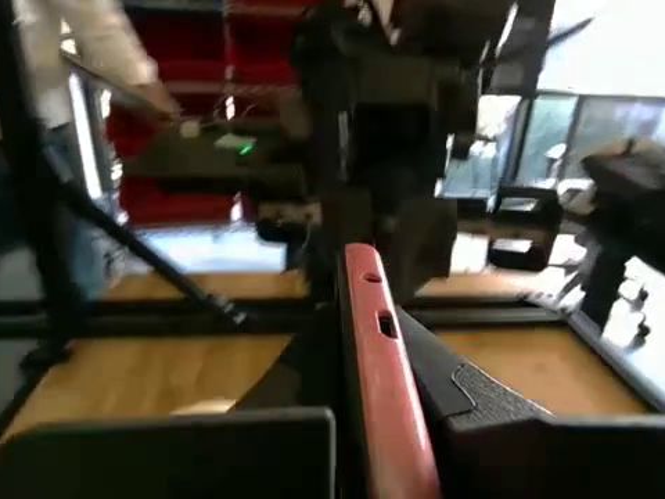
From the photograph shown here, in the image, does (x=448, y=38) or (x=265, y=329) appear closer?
(x=448, y=38)

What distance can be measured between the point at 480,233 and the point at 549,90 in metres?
3.590

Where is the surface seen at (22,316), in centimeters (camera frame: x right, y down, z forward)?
(-44.1, 9.6, 62.5)

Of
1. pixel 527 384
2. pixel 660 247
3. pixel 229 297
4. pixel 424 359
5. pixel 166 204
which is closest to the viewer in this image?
pixel 424 359

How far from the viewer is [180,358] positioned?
584 millimetres

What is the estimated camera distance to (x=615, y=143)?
1409mm

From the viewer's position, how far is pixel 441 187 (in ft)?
0.809

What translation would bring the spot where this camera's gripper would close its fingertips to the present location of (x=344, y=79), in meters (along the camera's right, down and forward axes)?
(-0.003, -0.106, 0.122)

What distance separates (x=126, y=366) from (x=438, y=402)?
1.920ft

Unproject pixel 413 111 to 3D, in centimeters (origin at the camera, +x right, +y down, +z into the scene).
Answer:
(4.2, -7.2, 23.6)

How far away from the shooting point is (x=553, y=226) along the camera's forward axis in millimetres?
244

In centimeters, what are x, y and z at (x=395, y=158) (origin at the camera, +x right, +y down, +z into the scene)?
(3.5, -5.0, 24.9)

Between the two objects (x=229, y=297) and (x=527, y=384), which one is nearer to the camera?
(x=527, y=384)

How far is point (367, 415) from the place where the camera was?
0.204 ft

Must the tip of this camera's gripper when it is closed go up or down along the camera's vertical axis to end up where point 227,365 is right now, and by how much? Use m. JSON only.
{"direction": "down", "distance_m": 0.130}

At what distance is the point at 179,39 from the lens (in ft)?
6.943

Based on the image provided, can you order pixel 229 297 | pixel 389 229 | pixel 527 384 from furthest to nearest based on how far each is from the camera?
pixel 229 297 > pixel 527 384 > pixel 389 229

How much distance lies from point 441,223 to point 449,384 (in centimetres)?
17.1

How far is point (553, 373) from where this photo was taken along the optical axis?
0.593 metres

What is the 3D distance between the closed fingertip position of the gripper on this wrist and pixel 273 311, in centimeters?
55.9

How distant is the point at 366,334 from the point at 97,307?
0.675 m

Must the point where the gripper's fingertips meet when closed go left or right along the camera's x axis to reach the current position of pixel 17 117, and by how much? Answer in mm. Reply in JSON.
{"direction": "left", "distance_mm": 350}

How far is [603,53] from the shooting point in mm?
3003

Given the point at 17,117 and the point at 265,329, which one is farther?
the point at 265,329

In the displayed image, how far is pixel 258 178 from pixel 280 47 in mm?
2156

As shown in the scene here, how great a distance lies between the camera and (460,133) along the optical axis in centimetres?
24.2

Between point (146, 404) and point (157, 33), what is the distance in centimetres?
207.6
